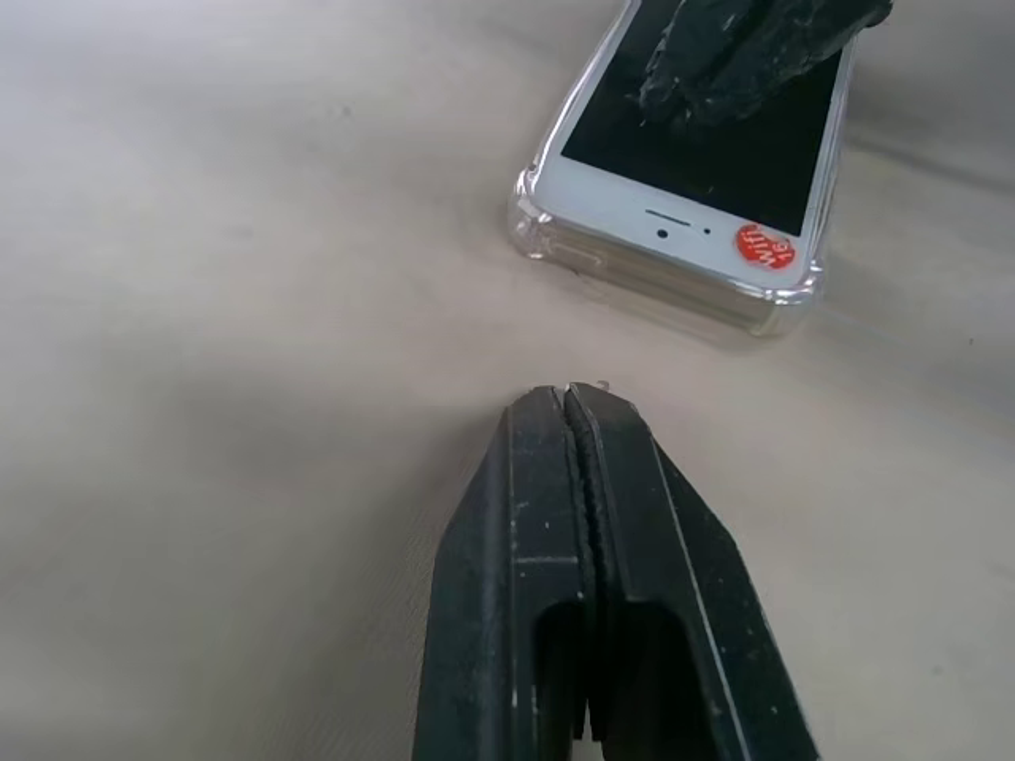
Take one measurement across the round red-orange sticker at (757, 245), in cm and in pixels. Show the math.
Actual size: about 1.1 cm
Opposite edges: (736, 235), (792, 262)
Size in pixels = sqrt((792 - 736)^2 + (262 - 235)^2) = 62 px
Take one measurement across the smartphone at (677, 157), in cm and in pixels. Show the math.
Actual size: about 5.7 cm
Opposite edges: (553, 127), (830, 194)
Size in pixels = sqrt((830 - 553)^2 + (194 - 127)^2) = 285 px
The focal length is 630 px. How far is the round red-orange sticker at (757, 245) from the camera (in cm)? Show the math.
Distance = focal length * actual size / size in pixels = 630 * 1.1 / 62 = 11.2 cm
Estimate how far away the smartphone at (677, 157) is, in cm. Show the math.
Distance = focal length * actual size / size in pixels = 630 * 5.7 / 285 = 12.6 cm
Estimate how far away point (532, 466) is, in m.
0.070
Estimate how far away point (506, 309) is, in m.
0.120
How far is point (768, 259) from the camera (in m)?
0.115
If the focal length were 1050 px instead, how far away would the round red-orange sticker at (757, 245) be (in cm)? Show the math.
Distance = focal length * actual size / size in pixels = 1050 * 1.1 / 62 = 18.6 cm
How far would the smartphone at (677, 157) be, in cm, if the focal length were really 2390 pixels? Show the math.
Distance = focal length * actual size / size in pixels = 2390 * 5.7 / 285 = 47.8 cm
